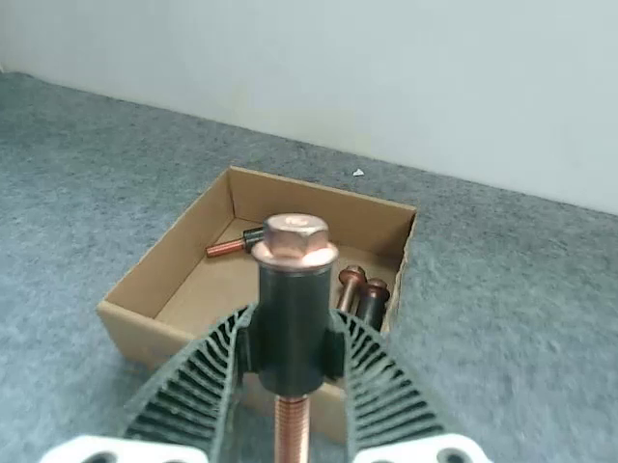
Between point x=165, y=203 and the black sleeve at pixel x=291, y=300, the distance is 0.32 m.
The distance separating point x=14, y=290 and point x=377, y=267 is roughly 0.27 m.
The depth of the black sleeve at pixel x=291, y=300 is 0.10 m.
